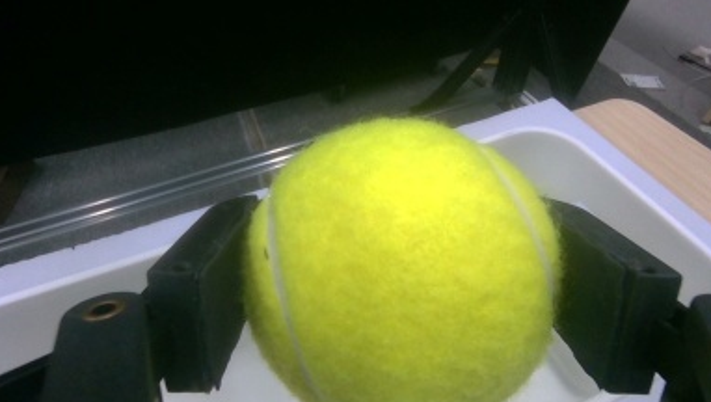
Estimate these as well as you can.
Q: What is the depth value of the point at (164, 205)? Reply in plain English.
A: In this image, the depth of the point at (164, 205) is roughly 114.8 centimetres.
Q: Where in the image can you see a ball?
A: (401, 268)
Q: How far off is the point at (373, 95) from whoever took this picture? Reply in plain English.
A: The estimated depth of the point at (373, 95) from the camera is 146.1 centimetres.
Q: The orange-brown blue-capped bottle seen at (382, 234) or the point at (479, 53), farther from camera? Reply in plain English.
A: I can't find the orange-brown blue-capped bottle in this picture.
